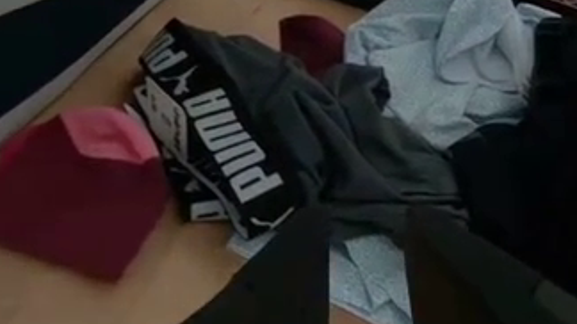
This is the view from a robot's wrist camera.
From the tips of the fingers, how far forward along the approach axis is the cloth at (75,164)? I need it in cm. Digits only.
17.8
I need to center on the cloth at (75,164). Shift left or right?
left
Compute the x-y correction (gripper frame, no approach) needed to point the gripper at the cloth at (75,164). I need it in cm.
13.5 left; 6.1 down
